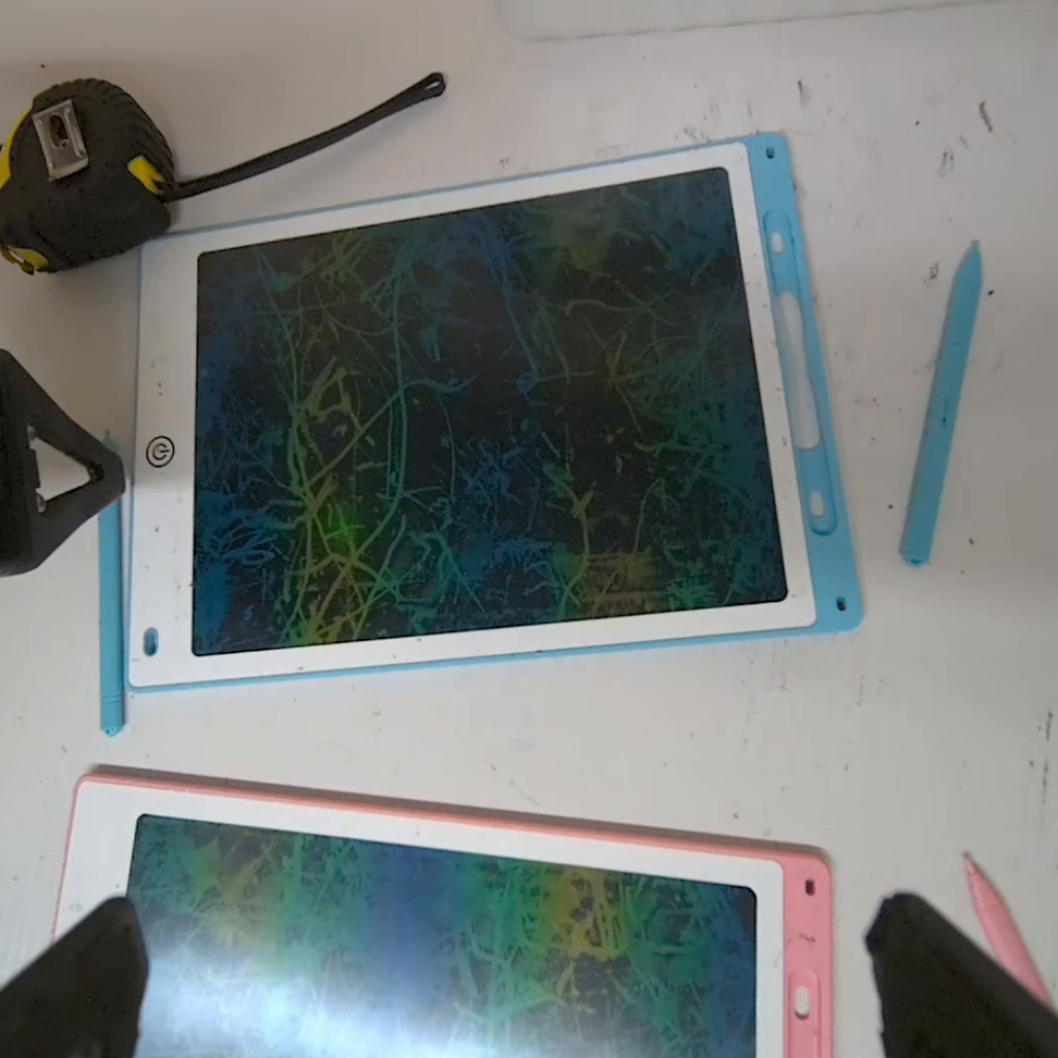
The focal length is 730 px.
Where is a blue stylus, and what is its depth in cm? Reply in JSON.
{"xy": [944, 407], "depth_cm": 26.7}
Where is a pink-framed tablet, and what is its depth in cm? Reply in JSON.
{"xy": [451, 996], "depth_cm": 25.4}
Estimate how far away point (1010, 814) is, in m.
0.241
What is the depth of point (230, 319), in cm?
31.8
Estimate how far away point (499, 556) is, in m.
0.280
